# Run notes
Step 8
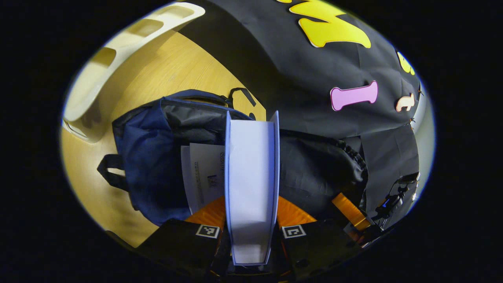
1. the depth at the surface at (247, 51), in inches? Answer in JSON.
{"result_in": 12.4}
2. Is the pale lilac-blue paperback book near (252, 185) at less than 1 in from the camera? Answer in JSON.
{"result": false}
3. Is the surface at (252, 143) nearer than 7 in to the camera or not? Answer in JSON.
{"result": true}
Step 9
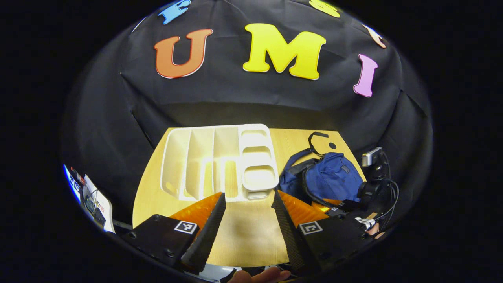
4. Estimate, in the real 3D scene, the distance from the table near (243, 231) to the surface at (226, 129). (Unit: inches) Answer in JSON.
{"result_in": 15.4}
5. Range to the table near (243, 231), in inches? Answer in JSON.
{"result_in": 12.0}
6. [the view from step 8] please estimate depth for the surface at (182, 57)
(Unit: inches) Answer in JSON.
{"result_in": 8.7}
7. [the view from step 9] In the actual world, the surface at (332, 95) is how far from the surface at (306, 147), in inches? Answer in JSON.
{"result_in": 13.7}
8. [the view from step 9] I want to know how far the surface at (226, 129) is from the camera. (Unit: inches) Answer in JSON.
{"result_in": 16.0}
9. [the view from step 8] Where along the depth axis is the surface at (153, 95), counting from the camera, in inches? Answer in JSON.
{"result_in": 6.8}
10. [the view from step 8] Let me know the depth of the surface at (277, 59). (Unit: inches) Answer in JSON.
{"result_in": 13.2}
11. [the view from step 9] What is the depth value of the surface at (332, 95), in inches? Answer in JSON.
{"result_in": 19.8}
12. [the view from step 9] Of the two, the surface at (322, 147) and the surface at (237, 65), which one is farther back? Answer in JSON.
{"result": "surface at (322, 147)"}
